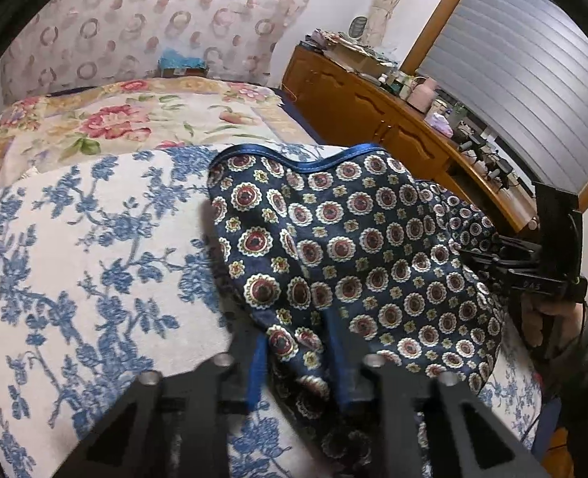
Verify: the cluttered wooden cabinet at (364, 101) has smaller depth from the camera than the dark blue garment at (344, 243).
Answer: No.
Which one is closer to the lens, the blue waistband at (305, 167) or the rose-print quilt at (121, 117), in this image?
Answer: blue waistband
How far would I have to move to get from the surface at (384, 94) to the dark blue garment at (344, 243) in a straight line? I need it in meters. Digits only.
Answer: 1.364
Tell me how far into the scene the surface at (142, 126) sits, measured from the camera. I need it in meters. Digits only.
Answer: 0.626
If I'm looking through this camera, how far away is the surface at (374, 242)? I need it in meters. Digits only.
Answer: 0.155
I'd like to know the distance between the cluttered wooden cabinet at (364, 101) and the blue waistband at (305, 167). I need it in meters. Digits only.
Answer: 1.357
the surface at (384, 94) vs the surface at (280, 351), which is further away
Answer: surface at (384, 94)
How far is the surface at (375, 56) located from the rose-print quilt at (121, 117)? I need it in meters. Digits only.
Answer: 1.401
